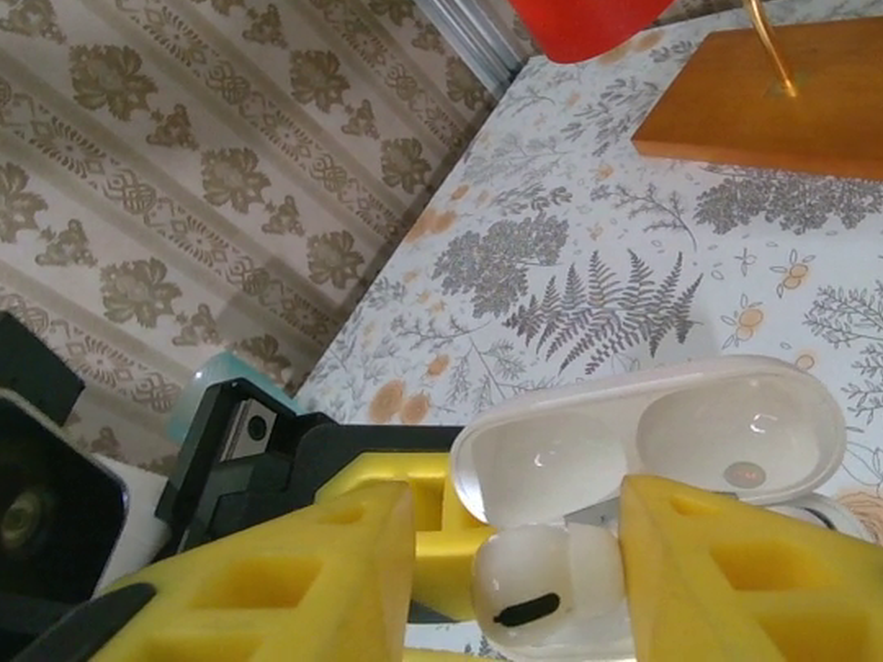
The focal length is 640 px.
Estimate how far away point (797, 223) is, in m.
0.38
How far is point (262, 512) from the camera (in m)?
0.12
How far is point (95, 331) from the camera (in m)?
0.58
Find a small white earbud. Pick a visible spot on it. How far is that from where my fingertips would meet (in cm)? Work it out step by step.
Where the fingertips would meet: at (519, 512), depth ≈ 9.3 cm
Small white earbud: at (545, 579), depth ≈ 9.0 cm
Ahead = object depth − fingertip depth = 9.0 − 9.3 = -0.3 cm
Right of the fingertips ≈ 0.4 cm
Down from the fingertips ≈ 0.9 cm
Total distance = √(ahead² + right² + down²) = √((-0.3)² + 0.4² + 0.9²) = 1.0 cm
